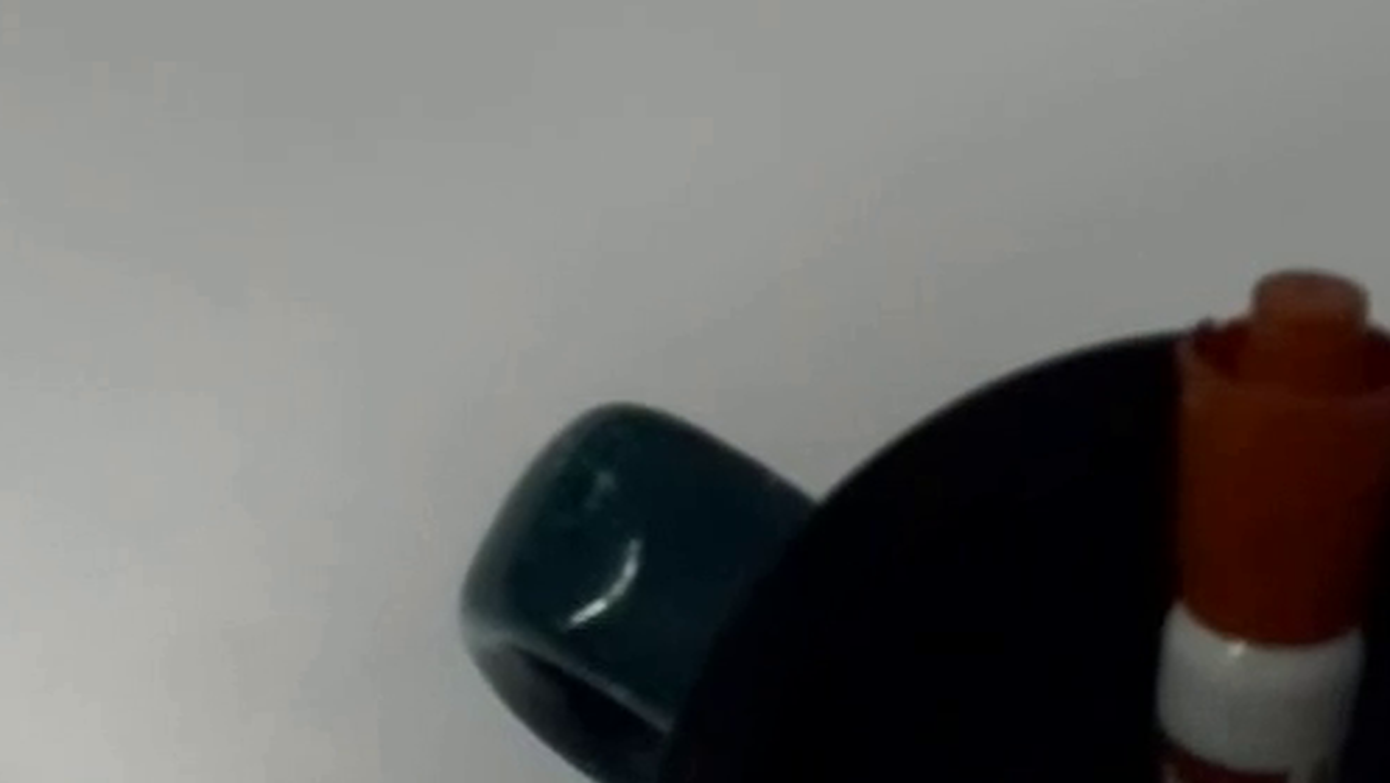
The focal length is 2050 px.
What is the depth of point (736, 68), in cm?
28.1
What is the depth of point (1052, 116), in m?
0.28
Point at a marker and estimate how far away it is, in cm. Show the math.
Pixel: (1299, 381)
Endpoints: (1160, 674), (1350, 710)
Apparent span = √((1350 − 1160)² + (710 − 674)²) = 193 px
Physical span ≈ 1.6 cm
Distance = focal length × physical span / apparent span = 2050 × 1.6 / 193 = 17.0 cm
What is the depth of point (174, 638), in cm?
25.6
